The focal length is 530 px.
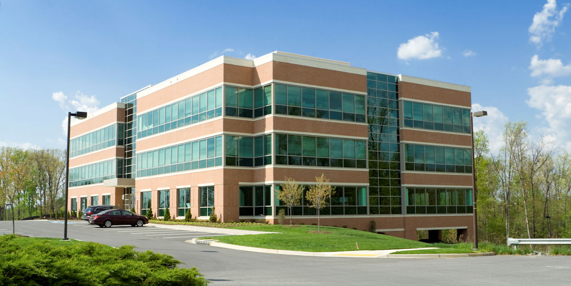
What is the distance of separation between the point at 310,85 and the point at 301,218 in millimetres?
9944

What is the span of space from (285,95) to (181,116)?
10374mm

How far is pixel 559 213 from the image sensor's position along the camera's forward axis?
64.9m

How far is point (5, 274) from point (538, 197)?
222ft

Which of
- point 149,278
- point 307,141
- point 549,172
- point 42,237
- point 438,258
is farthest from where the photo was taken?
point 549,172

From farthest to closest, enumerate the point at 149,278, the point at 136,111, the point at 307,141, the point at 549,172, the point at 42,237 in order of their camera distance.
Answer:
the point at 549,172 → the point at 136,111 → the point at 307,141 → the point at 42,237 → the point at 149,278

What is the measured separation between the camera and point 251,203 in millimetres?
39625

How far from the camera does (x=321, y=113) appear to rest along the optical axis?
40.6m

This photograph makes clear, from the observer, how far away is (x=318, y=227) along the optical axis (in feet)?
108

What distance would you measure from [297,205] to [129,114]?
27.5m

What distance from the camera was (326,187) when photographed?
123 feet

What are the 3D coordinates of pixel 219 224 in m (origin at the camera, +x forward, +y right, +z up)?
(36.62, -4.56, -5.61)

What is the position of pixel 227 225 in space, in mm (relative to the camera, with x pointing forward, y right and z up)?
(35781, -3906, -5578)

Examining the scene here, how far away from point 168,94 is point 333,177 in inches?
656

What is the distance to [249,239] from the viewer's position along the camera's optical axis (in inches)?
1012

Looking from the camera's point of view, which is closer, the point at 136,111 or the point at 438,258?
the point at 438,258

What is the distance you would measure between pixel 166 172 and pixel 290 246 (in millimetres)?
24430

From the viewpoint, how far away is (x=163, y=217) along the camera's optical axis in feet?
149

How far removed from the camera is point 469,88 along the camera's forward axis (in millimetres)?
51844

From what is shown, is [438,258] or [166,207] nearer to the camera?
[438,258]

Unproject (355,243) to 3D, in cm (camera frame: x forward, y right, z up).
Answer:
(2552, 336, -483)

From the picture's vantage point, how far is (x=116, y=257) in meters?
10.4

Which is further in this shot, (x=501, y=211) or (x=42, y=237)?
(x=501, y=211)
